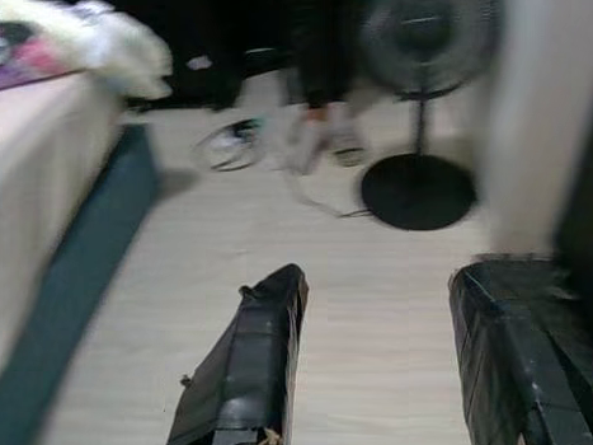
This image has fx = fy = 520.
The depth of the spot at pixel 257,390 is 67 millimeters.
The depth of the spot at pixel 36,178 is 926 millimeters.
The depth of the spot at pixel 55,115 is 993 millimeters.
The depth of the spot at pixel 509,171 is 1023 millimeters.
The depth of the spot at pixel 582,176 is 932 millimeters.
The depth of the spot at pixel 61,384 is 1037 millimeters.
